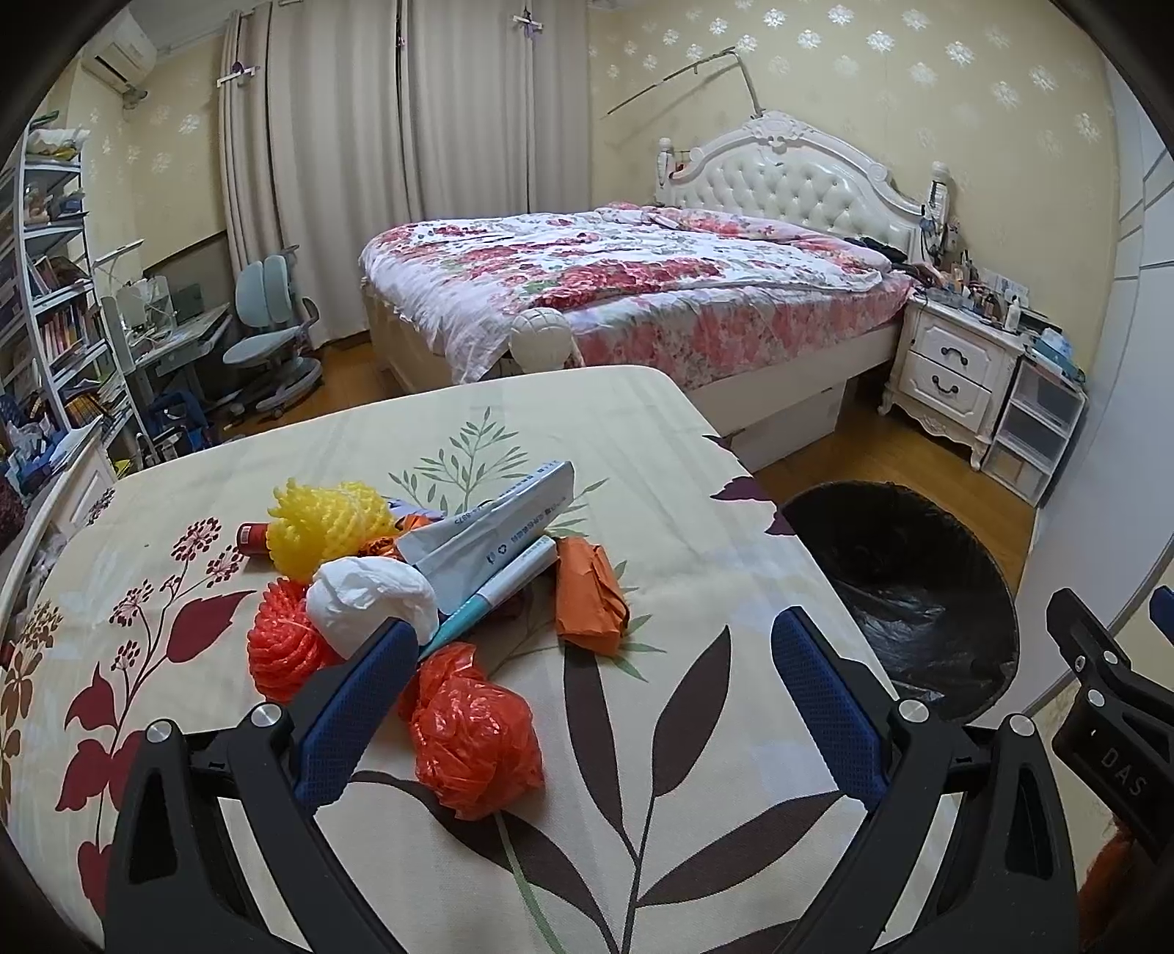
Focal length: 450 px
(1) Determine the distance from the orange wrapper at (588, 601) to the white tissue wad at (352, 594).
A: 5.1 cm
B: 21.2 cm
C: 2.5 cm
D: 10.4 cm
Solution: D
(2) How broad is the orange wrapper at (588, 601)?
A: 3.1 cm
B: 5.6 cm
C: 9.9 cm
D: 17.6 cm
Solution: A
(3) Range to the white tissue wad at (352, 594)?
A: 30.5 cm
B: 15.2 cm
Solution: B
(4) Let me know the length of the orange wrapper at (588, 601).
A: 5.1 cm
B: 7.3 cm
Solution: A
